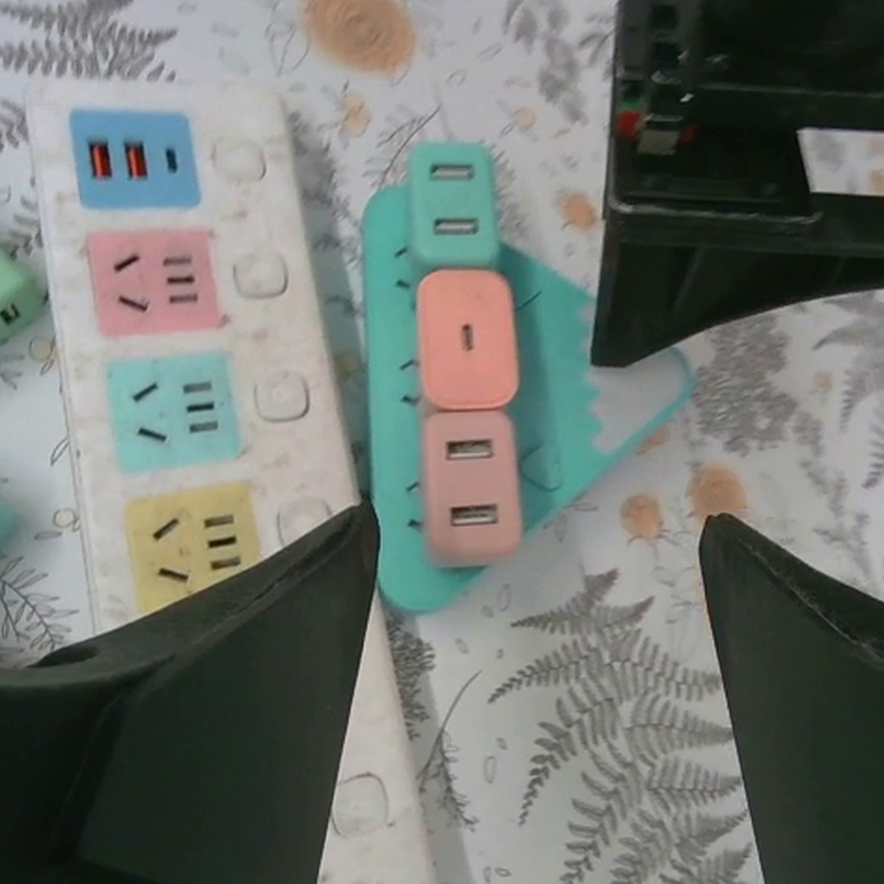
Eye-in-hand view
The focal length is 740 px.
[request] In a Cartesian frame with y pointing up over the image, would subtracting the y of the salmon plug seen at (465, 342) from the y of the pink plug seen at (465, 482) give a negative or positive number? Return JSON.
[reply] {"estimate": "negative"}
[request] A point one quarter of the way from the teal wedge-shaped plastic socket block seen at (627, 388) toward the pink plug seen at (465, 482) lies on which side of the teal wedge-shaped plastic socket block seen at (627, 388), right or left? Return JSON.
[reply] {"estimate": "left"}
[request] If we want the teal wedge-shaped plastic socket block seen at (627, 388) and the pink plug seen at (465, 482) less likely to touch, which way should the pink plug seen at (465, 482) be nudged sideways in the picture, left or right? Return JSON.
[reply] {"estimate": "left"}
